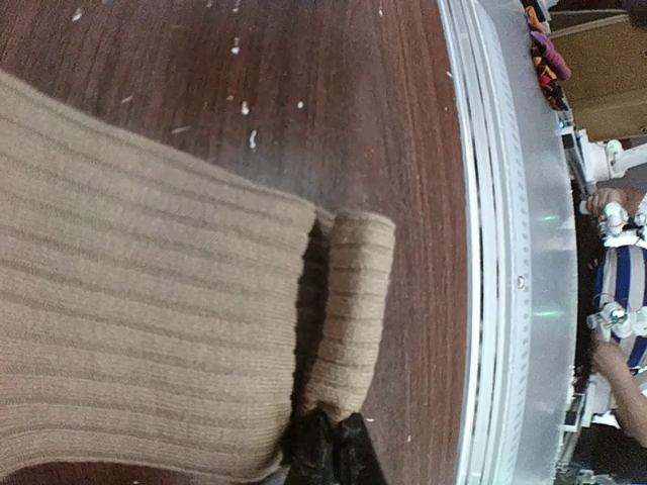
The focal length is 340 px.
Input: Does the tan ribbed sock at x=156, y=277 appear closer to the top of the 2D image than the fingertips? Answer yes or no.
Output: Yes
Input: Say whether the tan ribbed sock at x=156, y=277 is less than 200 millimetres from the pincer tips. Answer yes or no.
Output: Yes
